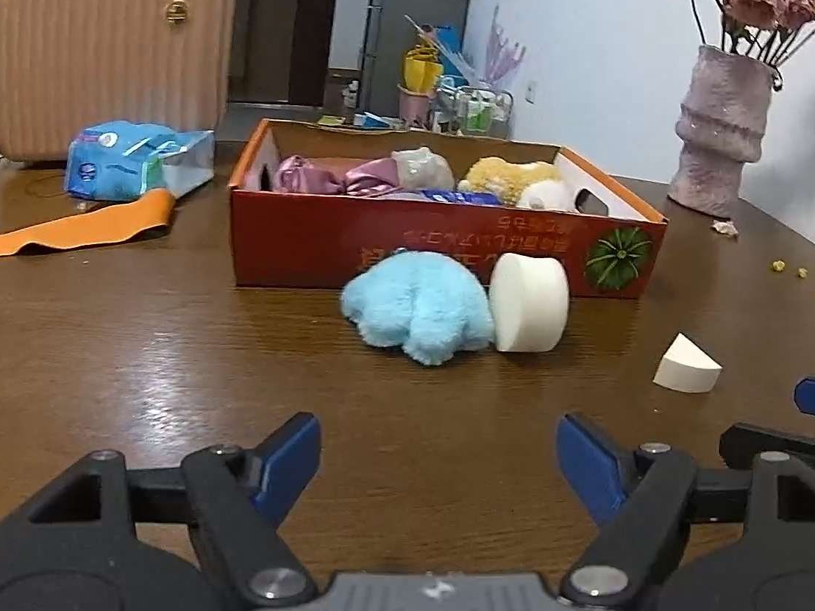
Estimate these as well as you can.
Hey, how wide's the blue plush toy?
The blue plush toy: about 3.3 inches.
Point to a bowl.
This photo doesn't show any bowl.
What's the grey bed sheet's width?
I don't see a grey bed sheet.
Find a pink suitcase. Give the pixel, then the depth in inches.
(109, 56), 19.2 inches
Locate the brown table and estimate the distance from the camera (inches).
(75, 356), 10.5 inches
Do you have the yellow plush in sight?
Yes.
